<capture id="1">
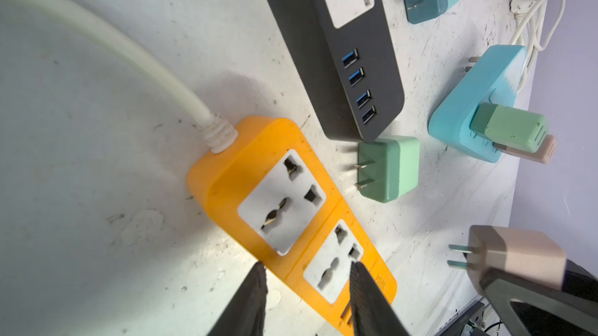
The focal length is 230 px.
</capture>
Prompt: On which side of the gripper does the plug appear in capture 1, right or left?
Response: right

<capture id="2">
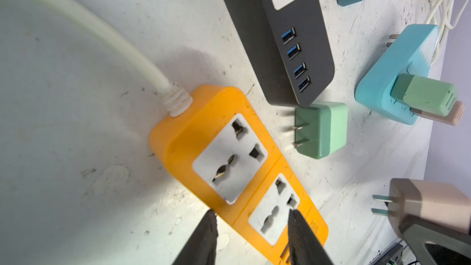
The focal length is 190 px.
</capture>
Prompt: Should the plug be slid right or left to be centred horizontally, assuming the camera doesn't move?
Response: left

